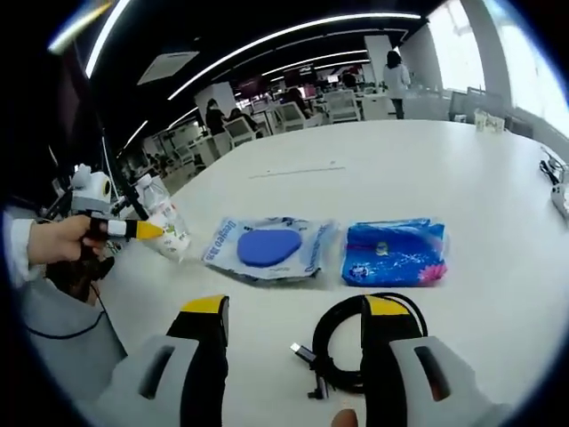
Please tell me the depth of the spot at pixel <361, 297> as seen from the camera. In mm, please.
In this image, the depth of the spot at pixel <361, 297> is roughly 176 millimetres.
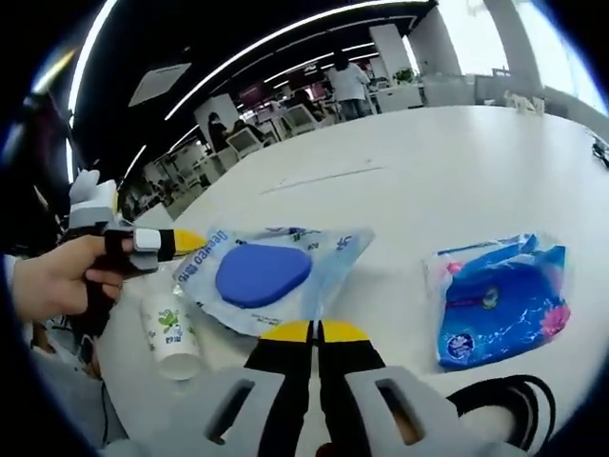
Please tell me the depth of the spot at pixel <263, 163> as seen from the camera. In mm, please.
In this image, the depth of the spot at pixel <263, 163> is roughly 720 millimetres.
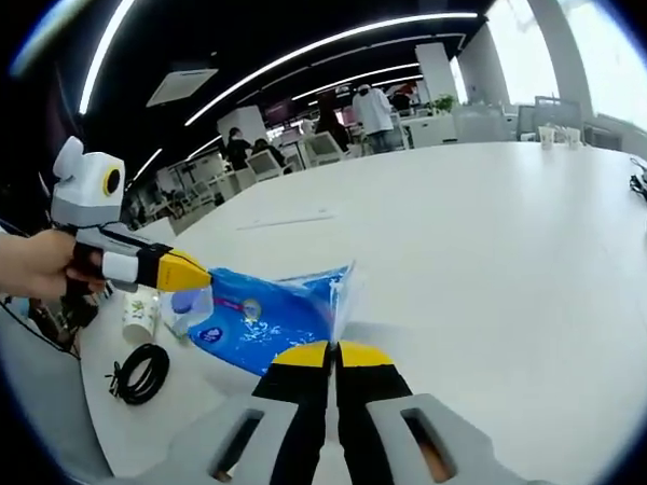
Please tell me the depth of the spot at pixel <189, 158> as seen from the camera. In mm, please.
In this image, the depth of the spot at pixel <189, 158> is roughly 4917 millimetres.
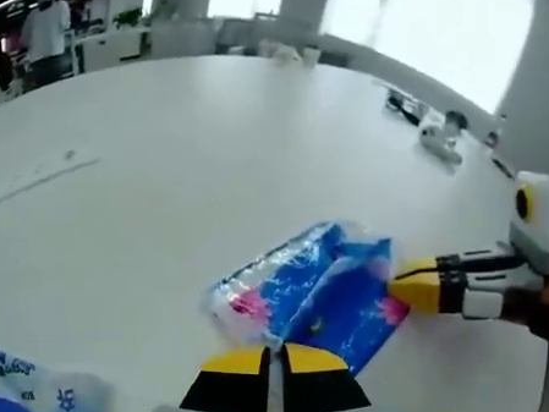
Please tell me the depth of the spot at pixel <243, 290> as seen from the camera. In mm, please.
In this image, the depth of the spot at pixel <243, 290> is roughly 171 millimetres.
